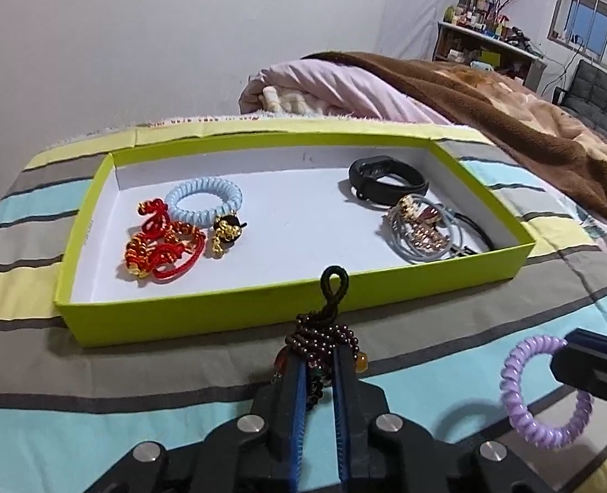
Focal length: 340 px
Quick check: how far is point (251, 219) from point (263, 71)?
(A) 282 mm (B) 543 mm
B
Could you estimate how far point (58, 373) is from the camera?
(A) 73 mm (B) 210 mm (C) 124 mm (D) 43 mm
C
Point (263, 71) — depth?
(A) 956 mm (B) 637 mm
B
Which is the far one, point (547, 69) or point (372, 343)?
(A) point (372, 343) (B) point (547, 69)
B
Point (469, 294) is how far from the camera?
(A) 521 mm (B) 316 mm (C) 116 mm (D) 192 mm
D
